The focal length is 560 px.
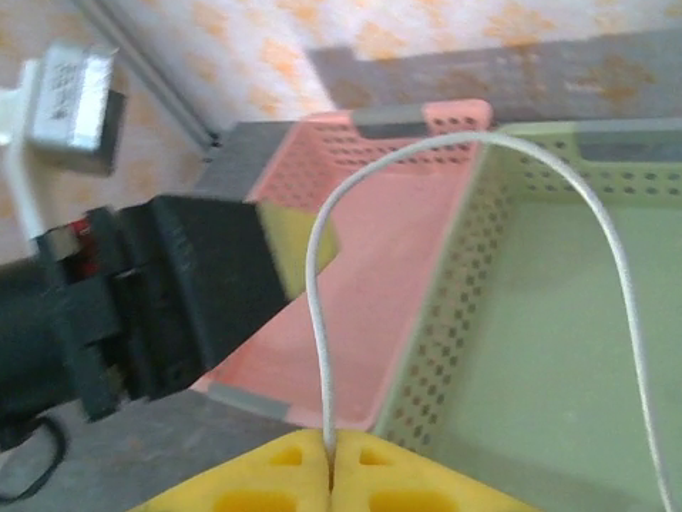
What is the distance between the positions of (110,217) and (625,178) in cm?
37.0

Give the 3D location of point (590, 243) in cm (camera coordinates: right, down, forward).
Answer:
(19.3, -1.0, 43.2)

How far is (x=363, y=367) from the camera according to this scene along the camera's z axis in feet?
1.522

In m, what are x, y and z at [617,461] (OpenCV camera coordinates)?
(0.169, 0.126, 0.342)

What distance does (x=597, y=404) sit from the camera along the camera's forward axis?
0.365 metres

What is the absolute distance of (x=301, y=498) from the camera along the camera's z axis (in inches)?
2.72

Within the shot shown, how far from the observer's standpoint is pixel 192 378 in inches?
7.25

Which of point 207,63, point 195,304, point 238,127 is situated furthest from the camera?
point 238,127

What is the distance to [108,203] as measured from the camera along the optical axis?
2.456ft

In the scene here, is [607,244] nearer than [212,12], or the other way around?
[607,244]

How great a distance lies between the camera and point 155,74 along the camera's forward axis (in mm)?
752

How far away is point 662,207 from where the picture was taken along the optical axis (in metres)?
0.418

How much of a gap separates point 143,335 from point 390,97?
496 mm

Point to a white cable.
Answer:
(608, 231)

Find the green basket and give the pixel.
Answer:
(473, 268)

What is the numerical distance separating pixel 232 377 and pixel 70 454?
20.4 centimetres

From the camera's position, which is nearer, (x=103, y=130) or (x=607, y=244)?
(x=103, y=130)

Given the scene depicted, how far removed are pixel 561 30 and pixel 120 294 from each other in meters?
0.428

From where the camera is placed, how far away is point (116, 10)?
69.3cm
